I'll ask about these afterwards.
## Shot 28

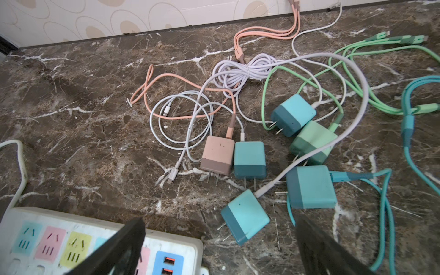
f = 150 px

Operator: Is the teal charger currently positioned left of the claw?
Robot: no
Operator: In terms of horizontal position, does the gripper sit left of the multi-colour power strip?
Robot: no
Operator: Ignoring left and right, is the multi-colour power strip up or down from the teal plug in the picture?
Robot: down
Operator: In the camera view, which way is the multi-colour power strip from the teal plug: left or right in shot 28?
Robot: left
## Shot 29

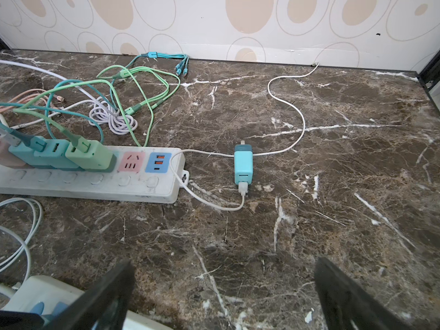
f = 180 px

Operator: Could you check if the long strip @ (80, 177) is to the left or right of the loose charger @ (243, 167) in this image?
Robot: left
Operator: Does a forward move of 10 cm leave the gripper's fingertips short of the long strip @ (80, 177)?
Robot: yes
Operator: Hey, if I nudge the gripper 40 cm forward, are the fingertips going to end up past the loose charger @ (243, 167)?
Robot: yes
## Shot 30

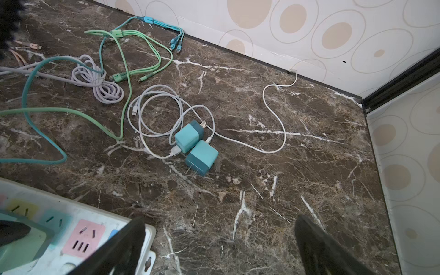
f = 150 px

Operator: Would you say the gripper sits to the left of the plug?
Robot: no
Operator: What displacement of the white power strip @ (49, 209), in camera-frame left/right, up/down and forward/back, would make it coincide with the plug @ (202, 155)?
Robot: 18.3 cm right, 5.4 cm up, 6.5 cm forward
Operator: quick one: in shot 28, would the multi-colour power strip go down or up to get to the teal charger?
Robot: up
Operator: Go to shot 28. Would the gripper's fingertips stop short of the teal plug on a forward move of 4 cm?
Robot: yes
